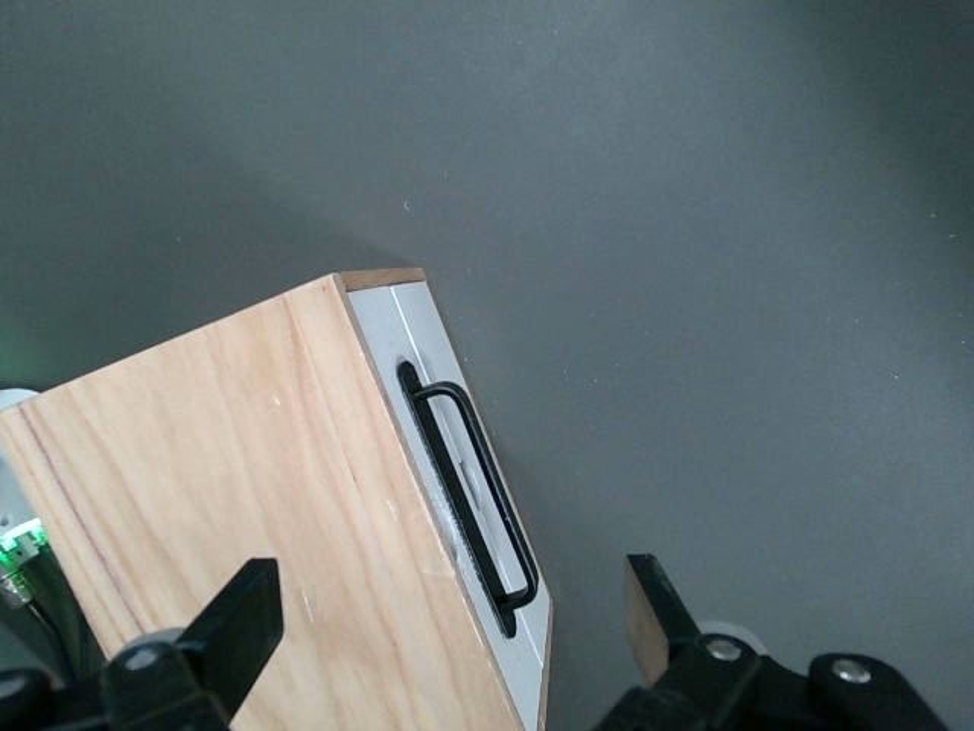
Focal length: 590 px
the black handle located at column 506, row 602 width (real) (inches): 1.4
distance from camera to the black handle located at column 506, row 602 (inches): 16.1
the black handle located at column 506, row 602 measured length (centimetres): 16.7
